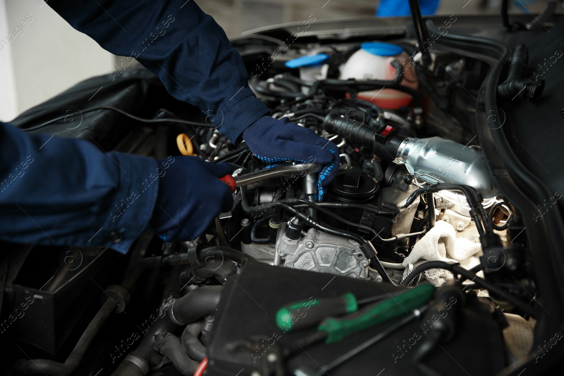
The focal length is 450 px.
How far does the white cloth rag lie from the point of view of this shot, in meters? Digits only. -> 0.676
the coolant hose near (475,279) vs the blue glove near (292,147), which is further away -> blue glove
So how far away from us is the aluminum engine component near (445,163) in this picture, in meters? Digits only. -> 0.701
